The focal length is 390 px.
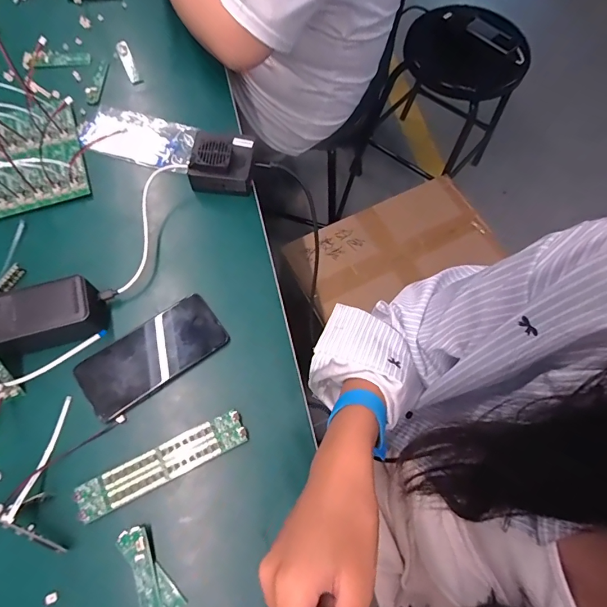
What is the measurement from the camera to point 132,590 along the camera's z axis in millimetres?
336

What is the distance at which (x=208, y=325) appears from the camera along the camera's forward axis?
433mm

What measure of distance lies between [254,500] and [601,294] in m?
0.326

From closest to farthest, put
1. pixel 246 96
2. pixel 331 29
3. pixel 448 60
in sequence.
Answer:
pixel 331 29 < pixel 246 96 < pixel 448 60

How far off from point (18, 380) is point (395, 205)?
0.862 m

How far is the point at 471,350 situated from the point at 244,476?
0.242 meters

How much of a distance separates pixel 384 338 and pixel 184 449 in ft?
0.736

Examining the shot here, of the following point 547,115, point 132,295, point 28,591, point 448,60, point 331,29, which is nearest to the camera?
point 28,591

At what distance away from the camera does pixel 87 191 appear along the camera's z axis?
0.484m

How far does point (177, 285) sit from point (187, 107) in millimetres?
281

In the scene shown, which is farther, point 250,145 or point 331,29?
point 331,29

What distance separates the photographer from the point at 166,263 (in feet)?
1.586

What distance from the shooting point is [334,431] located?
0.939ft

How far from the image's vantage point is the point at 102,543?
347mm

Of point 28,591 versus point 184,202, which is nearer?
point 28,591

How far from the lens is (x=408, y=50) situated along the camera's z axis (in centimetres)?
96.9

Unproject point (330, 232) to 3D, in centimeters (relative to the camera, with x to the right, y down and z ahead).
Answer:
(6.2, -16.4, 91.2)

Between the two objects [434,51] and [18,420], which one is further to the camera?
[434,51]

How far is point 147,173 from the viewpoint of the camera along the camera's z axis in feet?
1.677

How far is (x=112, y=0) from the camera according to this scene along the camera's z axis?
1.991ft

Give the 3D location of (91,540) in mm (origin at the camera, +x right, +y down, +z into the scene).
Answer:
(-196, 220, 347)

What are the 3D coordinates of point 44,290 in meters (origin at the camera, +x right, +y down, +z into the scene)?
(-0.263, -0.013, 0.383)

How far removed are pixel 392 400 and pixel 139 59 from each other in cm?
60.0
